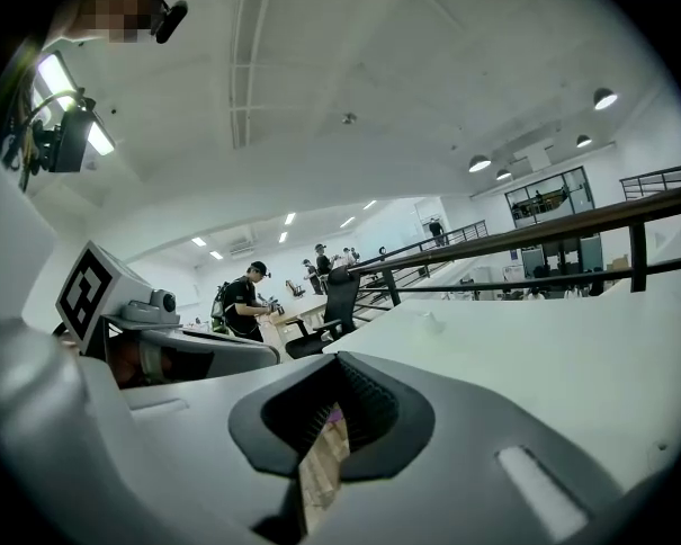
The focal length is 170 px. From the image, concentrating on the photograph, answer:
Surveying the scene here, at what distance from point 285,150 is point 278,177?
490 mm

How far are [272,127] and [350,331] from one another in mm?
3009

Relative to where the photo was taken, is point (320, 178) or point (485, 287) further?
point (320, 178)

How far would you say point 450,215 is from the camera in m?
4.799

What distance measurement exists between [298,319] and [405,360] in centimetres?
128.8

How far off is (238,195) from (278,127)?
4.077 ft

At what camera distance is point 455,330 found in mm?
505

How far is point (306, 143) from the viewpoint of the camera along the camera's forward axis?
240.0 cm

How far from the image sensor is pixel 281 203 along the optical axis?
7.807ft

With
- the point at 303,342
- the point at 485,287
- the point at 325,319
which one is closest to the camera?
the point at 485,287

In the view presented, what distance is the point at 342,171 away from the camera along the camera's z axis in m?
2.759

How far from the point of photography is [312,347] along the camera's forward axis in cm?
130.8

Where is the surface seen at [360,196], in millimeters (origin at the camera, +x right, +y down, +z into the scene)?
(378, -1417, 2989)

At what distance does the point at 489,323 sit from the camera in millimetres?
447

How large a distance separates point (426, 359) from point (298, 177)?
2833 millimetres

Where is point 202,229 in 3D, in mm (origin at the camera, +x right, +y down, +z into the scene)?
(-1867, -581, 1879)

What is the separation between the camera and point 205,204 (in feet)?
6.210

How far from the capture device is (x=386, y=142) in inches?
116.66

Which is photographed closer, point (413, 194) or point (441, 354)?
point (441, 354)

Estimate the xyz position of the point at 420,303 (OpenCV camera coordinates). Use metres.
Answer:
(0.429, 0.167, 0.856)

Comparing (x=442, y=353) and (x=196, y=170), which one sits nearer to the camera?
(x=442, y=353)

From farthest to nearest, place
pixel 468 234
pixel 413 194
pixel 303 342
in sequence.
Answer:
pixel 468 234 → pixel 413 194 → pixel 303 342

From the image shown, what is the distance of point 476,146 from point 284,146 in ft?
15.704
